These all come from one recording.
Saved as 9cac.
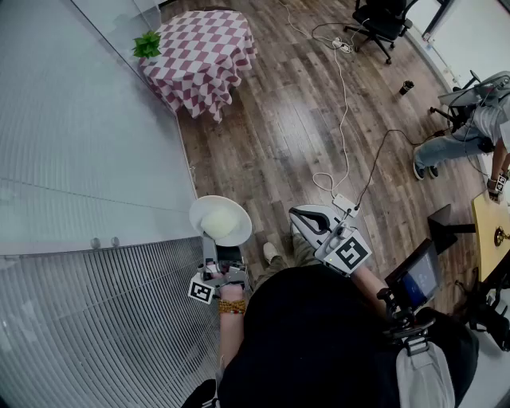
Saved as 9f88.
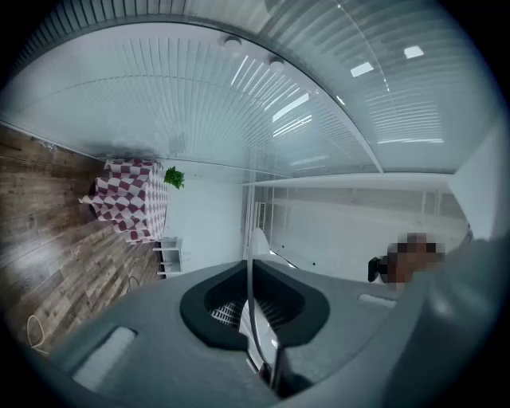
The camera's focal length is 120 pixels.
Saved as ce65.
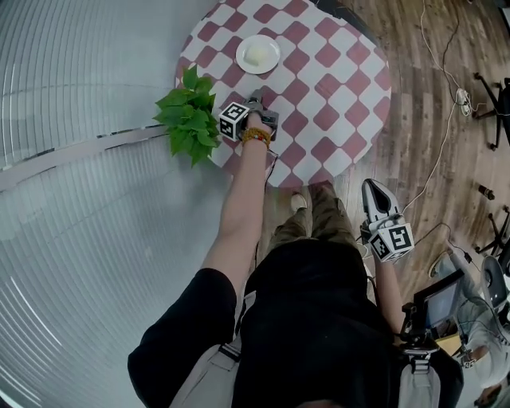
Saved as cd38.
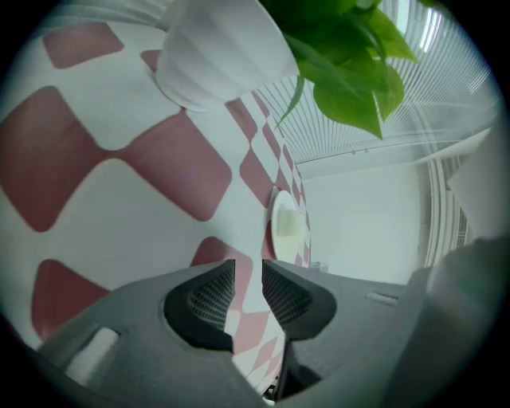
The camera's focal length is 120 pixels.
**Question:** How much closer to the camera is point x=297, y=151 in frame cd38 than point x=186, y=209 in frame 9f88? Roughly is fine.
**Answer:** 2.2 metres

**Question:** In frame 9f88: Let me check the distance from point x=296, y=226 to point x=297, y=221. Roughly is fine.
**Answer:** 0.1 metres

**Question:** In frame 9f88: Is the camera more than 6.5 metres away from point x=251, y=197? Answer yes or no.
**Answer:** no

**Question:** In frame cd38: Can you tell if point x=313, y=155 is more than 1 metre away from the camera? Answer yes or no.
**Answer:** no

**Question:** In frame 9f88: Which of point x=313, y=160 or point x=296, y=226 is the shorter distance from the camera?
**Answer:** point x=313, y=160

